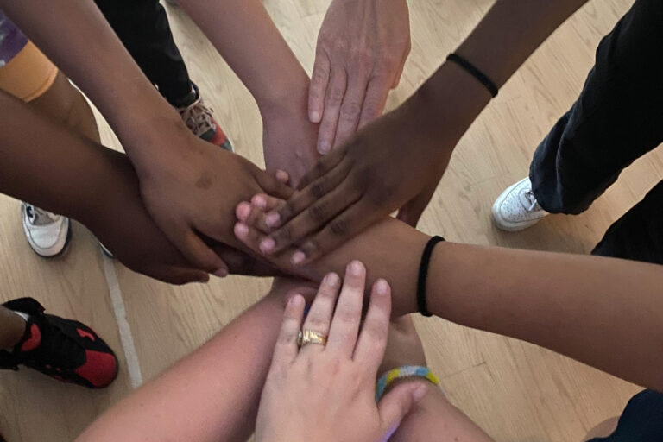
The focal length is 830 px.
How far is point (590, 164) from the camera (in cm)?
130.0
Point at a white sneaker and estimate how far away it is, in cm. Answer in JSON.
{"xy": [517, 207], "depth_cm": 163.5}
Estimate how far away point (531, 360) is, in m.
1.579
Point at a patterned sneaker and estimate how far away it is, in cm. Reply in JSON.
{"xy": [202, 120], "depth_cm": 166.6}
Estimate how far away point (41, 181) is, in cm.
116.3
